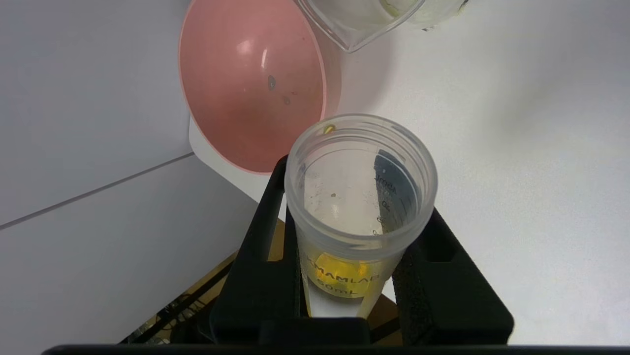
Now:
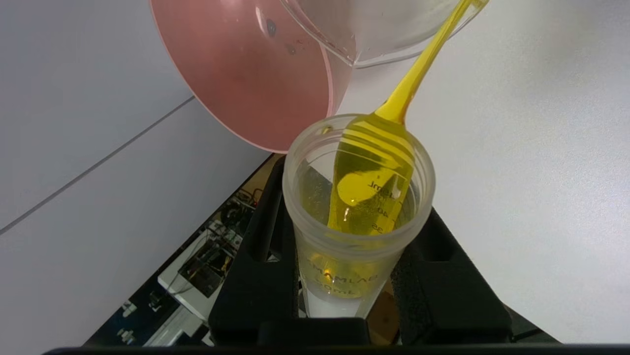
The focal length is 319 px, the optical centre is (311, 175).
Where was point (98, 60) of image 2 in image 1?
[116, 96]
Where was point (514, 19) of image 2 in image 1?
[459, 67]
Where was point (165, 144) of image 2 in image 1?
[148, 197]
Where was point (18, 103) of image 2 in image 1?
[35, 113]
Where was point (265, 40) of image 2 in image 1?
[265, 92]
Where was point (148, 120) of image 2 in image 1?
[141, 166]
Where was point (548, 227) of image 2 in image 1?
[517, 257]
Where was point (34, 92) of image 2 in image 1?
[53, 108]
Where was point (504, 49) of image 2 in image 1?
[455, 89]
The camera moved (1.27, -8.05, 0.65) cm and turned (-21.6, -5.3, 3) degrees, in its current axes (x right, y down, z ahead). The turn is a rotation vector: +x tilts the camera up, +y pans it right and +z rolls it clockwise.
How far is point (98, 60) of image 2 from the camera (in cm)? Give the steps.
In image 1: (116, 96)
Lens distortion: small
Corrected for the turn = (116, 96) rotated by (21.6, 5.3, -3) degrees = (117, -31)
Parallax in y = -31 − 60 = -91 px
Pixels from centre = -31 − 175 = -206 px
Depth = (focal length × move down − pixels from centre × move ahead) ÷ parallax = (319 × (-8.05) − (-206) × 0.65) ÷ (-91) = (-2567.95 − (-133.9)) ÷ (-91) = -2434.05 ÷ (-91) = 26.7 cm
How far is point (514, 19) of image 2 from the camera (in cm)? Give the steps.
In image 1: (459, 67)
Lens distortion: small
Corrected for the turn = (459, 67) rotated by (21.6, 5.3, -3) degrees = (530, -120)
Parallax in y = -120 − 19 = -139 px
Pixels from centre = -120 − 175 = -295 px
Depth = (focal length × move down − pixels from centre × move ahead) ÷ parallax = (319 × (-8.05) − (-295) × 0.65) ÷ (-139) = (-2567.95 − (-191.75)) ÷ (-139) = -2376.2 ÷ (-139) = 17.1 cm
